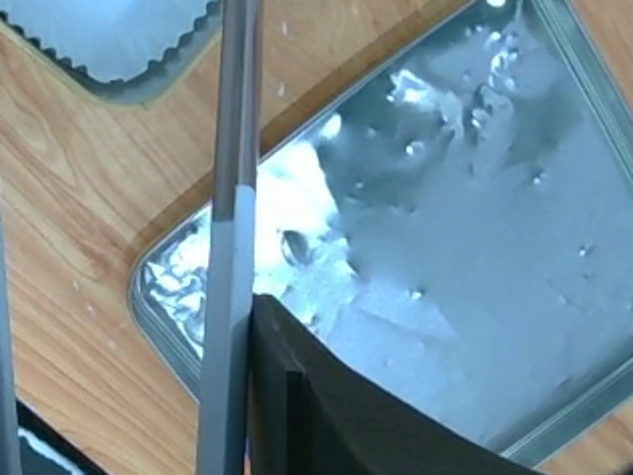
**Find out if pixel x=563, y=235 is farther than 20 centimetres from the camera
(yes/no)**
Yes

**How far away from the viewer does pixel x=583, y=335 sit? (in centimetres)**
38.0 centimetres

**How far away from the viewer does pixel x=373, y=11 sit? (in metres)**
0.300 metres

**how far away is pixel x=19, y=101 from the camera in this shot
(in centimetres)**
26.9 centimetres

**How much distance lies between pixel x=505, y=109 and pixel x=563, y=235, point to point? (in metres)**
0.060 metres

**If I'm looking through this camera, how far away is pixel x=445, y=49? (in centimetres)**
31.2 centimetres

